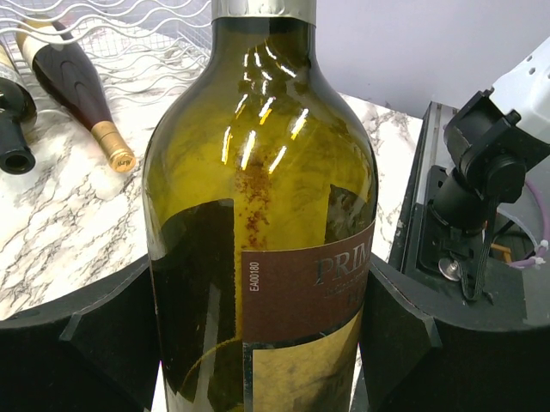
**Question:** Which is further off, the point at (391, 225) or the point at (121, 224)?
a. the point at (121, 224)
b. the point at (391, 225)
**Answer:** b. the point at (391, 225)

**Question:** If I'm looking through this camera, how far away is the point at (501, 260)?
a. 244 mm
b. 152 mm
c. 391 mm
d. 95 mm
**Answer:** c. 391 mm

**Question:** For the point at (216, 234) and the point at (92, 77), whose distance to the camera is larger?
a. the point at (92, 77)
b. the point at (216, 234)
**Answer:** a. the point at (92, 77)

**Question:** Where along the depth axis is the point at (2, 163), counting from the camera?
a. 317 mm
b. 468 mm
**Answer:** a. 317 mm

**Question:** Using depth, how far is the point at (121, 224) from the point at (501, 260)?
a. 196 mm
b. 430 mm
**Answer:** b. 430 mm

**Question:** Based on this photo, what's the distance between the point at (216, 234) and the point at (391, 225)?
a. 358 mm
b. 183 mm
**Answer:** a. 358 mm

